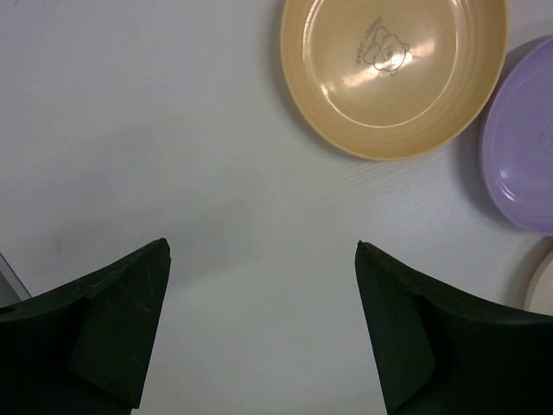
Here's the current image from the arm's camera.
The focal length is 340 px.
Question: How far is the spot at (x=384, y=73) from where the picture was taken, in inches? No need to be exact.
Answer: Roughly 12in

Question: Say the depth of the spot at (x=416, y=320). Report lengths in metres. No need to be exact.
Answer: Roughly 0.09m

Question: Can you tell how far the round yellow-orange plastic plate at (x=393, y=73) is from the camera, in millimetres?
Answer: Roughly 308mm

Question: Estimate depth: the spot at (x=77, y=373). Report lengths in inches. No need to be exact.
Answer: Roughly 3in

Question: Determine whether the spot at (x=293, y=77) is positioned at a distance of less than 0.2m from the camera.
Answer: No

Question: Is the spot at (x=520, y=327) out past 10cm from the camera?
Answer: No

